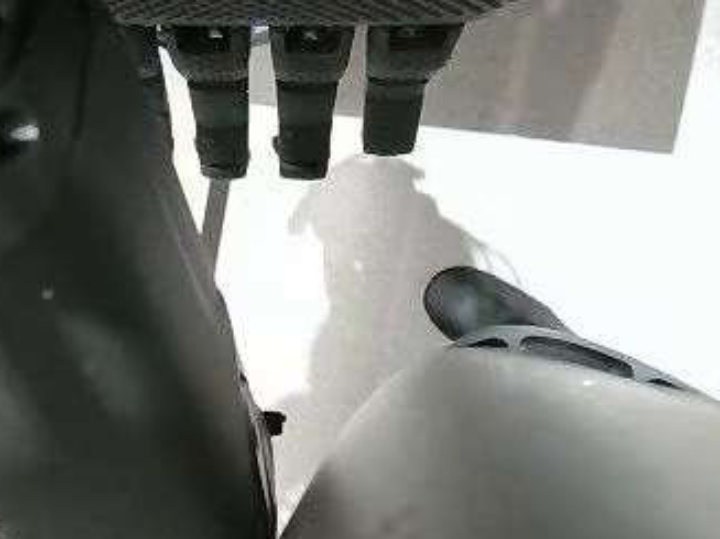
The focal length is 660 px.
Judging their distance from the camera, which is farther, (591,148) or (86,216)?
(591,148)

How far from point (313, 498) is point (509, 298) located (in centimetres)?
53.3

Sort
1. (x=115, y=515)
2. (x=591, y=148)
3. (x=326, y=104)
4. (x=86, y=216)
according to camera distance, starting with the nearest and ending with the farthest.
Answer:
1. (x=86, y=216)
2. (x=115, y=515)
3. (x=326, y=104)
4. (x=591, y=148)

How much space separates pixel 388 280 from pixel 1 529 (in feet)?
2.031

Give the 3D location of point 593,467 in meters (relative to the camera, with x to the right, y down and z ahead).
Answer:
(0.025, 0.022, 0.077)

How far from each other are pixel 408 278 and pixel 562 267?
0.139 metres

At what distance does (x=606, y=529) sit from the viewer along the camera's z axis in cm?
6.5

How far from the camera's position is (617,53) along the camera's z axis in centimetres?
64.3

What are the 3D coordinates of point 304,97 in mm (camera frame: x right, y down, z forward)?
(-15, -44, 174)

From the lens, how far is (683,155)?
63.7 centimetres

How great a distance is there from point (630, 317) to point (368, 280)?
0.236 m

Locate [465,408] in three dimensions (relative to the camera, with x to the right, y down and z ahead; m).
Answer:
(0.014, 0.019, 0.096)

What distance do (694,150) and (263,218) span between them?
1.301 feet

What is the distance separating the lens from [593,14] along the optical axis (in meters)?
0.645

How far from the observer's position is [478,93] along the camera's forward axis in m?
0.663

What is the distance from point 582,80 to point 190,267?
64.3 cm

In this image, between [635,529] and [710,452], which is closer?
[635,529]

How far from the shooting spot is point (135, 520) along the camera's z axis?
0.233 feet

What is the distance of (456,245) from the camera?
67.1 centimetres

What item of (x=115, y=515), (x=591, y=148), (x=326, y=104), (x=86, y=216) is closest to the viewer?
(x=86, y=216)

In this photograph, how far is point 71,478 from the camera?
64mm

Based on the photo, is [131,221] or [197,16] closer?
[131,221]

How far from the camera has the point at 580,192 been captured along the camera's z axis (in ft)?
2.132
